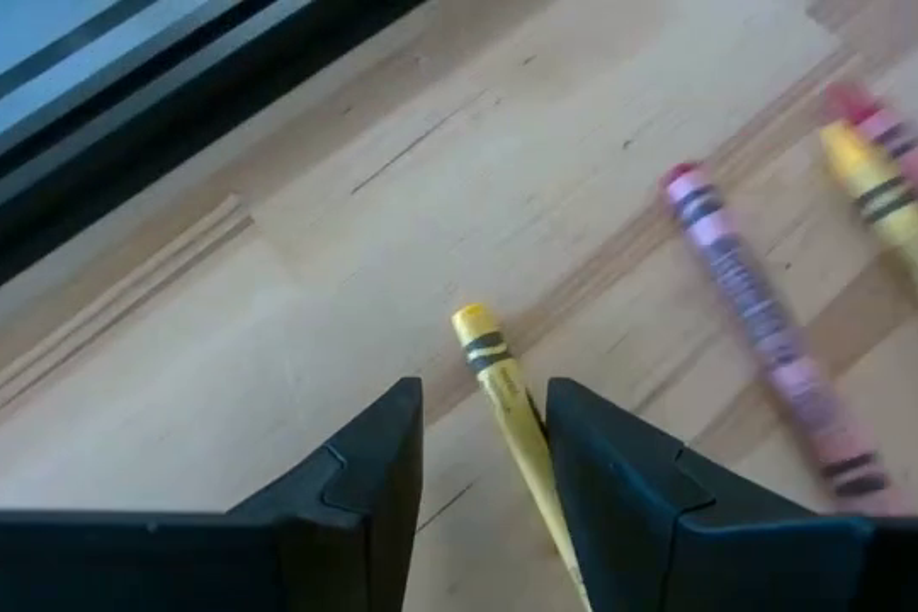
To place the purple-maroon crayon located at x=753, y=315 at the yellow crayon located at x=498, y=390, which direction across the image would it travel, left or right?
=> left
Should the gripper go up or down in the frame to approach the purple-maroon crayon located at x=753, y=315?
=> up
